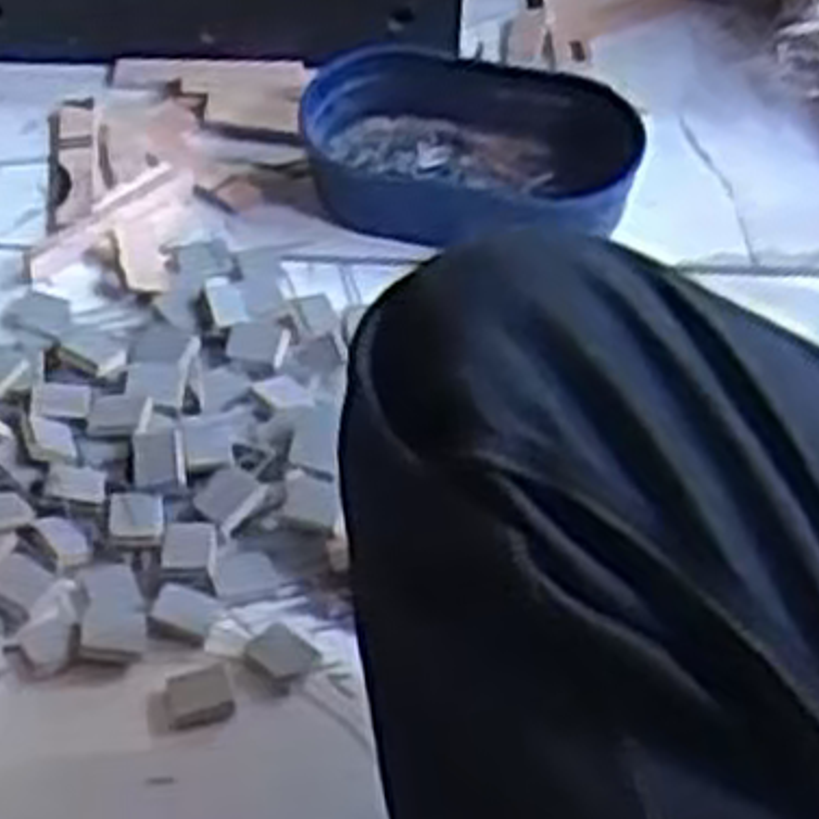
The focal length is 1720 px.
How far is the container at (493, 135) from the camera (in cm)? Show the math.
Endpoints: (298, 126), (636, 181)
Real size ≈ 16.1 cm
Apparent size = √((636 − 298)² + (181 − 126)²) = 342 px
Distance = focal length × real size / apparent size = 1720 × 16.1 / 342 = 81.0 cm
